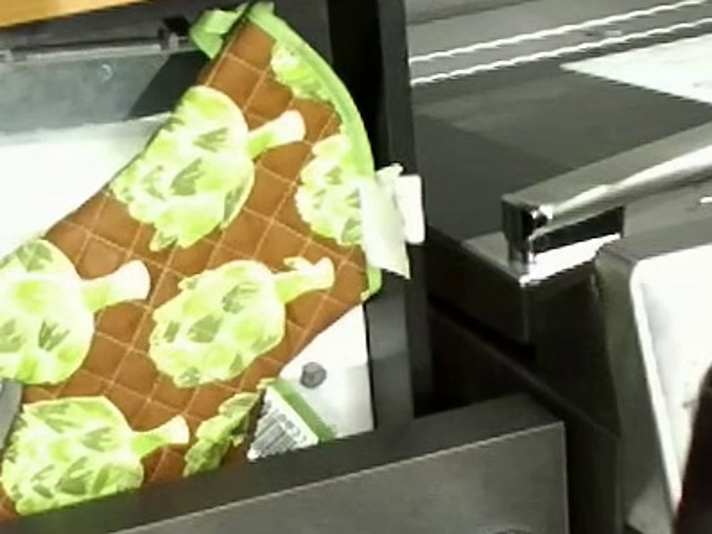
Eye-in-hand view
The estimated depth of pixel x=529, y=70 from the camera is 120.4 centimetres.
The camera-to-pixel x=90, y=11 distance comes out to 61.3 centimetres.
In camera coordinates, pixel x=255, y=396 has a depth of 69.3 centimetres.
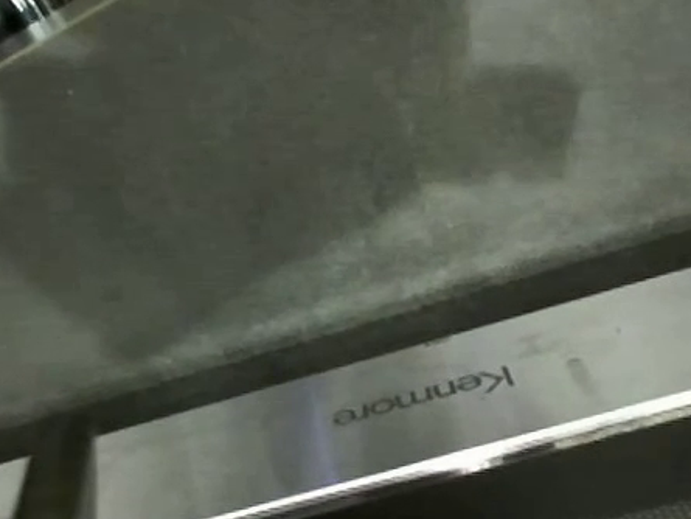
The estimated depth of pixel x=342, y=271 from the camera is 35.6 centimetres.
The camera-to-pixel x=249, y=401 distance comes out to 34.1 centimetres.
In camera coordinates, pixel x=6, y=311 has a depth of 35.0 centimetres.
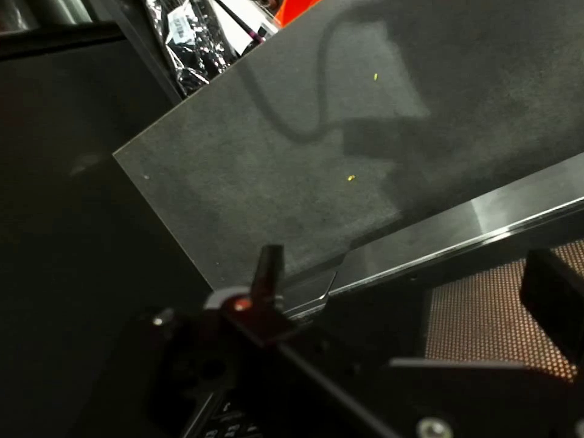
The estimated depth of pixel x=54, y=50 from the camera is 46.0 centimetres.
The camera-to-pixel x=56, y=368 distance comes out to 34.5 centimetres.
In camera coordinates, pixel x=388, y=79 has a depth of 32.2 centimetres.
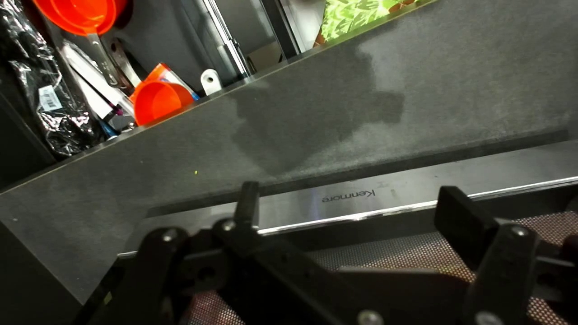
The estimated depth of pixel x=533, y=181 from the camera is 27.6 centimetres.
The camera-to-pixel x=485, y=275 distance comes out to 8.6 centimetres.
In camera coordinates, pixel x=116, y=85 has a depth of 43.9 centimetres.
